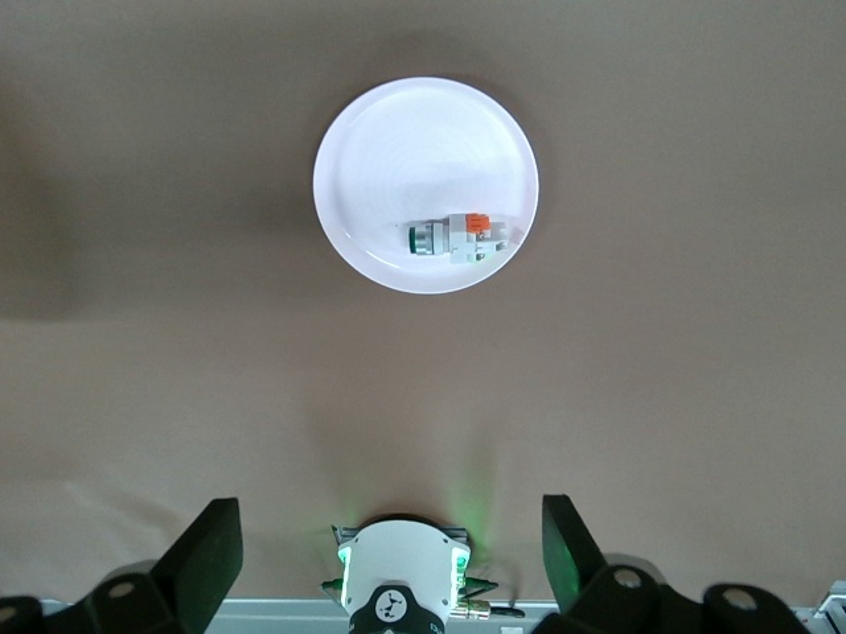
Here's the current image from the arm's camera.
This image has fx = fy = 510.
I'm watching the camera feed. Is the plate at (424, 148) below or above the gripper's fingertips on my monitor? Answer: Above
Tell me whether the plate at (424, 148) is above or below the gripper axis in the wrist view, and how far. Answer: 6.6 inches up
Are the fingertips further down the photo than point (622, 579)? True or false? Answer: False
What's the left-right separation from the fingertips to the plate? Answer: 0.5 inches to the right
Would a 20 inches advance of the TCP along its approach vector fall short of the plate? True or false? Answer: False
